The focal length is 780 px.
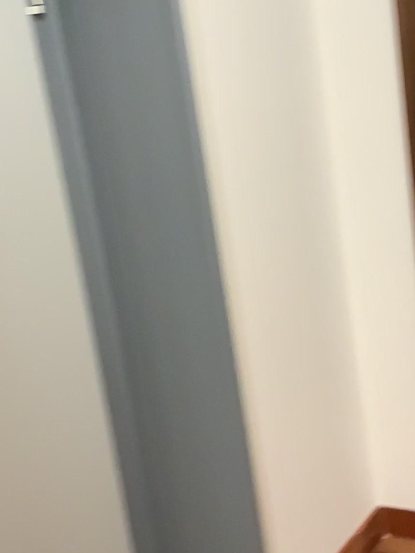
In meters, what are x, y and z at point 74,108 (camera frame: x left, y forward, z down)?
(0.35, 2.09, -0.45)

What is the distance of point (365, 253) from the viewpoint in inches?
99.6

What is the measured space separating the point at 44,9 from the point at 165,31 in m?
0.33

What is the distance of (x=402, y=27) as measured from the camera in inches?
89.7

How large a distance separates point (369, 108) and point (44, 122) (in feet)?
3.30

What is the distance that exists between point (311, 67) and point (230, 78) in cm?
44

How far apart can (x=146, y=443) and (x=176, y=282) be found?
20.5 inches

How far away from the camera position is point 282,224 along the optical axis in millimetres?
2188

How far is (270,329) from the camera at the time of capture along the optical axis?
7.01 feet

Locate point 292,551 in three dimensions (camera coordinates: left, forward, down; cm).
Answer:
(-25, 225, 80)

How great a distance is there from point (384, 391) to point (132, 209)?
1.10 metres

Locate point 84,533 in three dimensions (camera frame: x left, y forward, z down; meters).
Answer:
(0.32, 2.11, 0.69)

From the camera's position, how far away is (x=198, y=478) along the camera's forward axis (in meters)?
2.22

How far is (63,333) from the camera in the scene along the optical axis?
80.8 inches

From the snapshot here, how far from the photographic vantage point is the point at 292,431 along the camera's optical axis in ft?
7.30

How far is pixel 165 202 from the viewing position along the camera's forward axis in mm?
2034

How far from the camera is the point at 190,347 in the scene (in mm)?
2110
